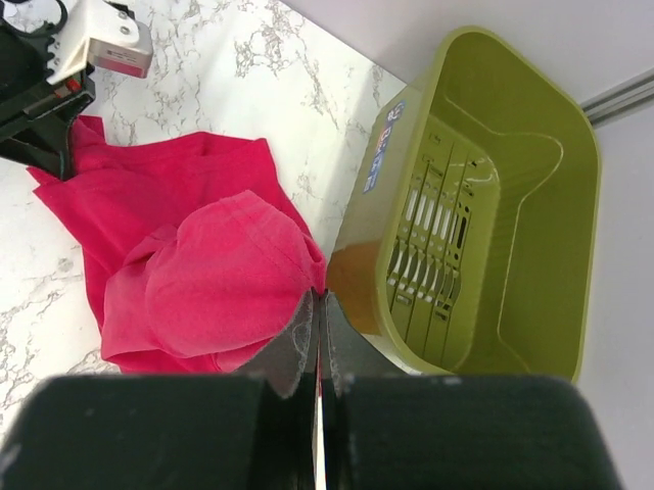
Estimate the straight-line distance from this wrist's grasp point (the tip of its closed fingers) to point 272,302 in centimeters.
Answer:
3.0

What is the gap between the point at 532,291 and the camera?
0.507 m

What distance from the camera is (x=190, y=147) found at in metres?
0.437

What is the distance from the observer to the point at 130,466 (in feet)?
0.098

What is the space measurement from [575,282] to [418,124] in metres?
0.271

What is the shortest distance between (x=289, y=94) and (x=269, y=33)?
0.284 ft

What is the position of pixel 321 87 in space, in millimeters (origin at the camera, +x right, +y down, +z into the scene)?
(-5, -216, 541)

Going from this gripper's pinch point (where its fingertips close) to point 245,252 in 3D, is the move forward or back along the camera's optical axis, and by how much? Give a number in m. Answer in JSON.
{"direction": "forward", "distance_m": 0.030}

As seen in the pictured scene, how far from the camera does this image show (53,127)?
1.060 ft

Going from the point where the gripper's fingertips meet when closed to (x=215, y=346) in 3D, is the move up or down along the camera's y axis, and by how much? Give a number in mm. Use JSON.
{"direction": "down", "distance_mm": 26}

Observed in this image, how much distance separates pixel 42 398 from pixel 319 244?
1.536 ft

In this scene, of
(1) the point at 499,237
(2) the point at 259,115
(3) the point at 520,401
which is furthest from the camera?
(1) the point at 499,237

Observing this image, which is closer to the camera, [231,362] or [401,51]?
[231,362]

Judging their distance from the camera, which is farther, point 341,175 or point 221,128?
point 341,175

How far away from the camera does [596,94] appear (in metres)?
0.516

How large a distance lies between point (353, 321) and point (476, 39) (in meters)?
0.341

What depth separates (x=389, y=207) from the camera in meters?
0.367

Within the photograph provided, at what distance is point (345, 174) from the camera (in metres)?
0.535

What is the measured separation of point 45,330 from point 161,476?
0.424 m

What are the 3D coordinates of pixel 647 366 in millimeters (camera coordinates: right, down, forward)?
(305, 115, 374)

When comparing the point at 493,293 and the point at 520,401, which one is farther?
the point at 493,293

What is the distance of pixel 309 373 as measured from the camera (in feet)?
0.257

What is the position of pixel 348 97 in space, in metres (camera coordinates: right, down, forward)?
(0.033, -0.208, 0.558)

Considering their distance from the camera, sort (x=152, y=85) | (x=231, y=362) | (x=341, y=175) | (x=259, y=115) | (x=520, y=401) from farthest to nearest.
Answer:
(x=341, y=175)
(x=259, y=115)
(x=152, y=85)
(x=231, y=362)
(x=520, y=401)

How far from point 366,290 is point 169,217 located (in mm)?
212

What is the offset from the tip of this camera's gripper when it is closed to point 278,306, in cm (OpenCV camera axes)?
(-1.8, 0.5, 2.0)

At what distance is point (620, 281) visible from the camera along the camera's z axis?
1.402 feet
